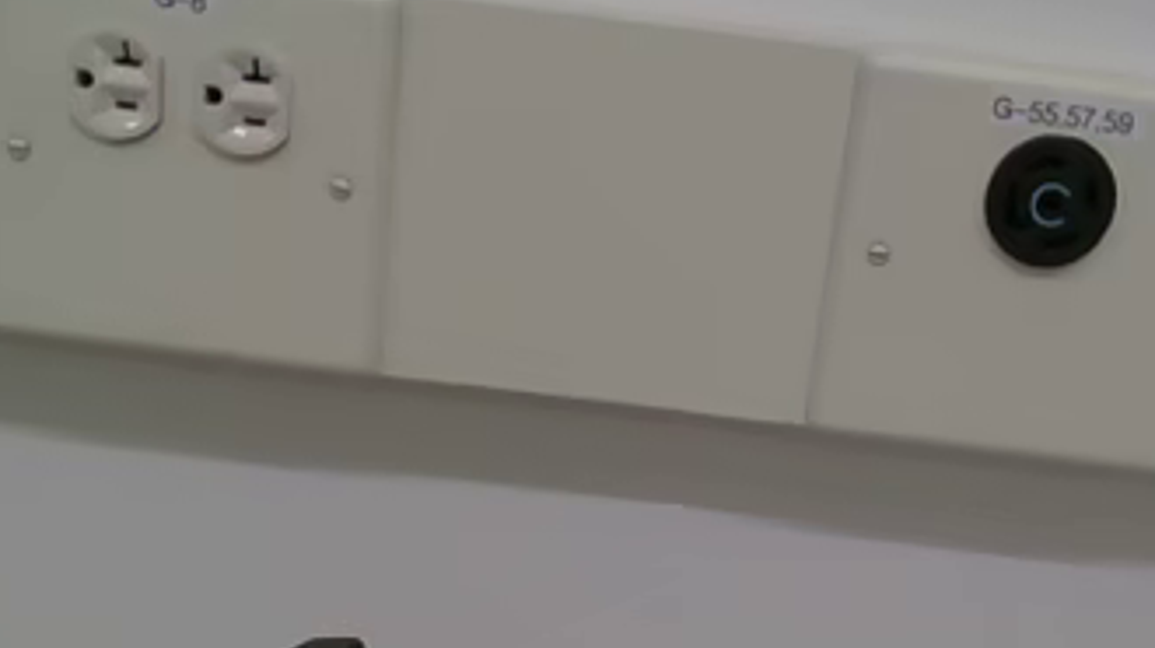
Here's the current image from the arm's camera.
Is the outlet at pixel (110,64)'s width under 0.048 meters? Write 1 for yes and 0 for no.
1

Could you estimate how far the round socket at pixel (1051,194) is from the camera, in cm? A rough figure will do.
Around 43 centimeters.

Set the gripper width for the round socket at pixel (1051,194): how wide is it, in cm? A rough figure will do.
Around 4 centimeters.

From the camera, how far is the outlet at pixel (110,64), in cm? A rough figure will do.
Around 42 centimeters.

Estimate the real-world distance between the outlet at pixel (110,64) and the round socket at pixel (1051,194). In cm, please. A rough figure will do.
Around 30 centimeters.

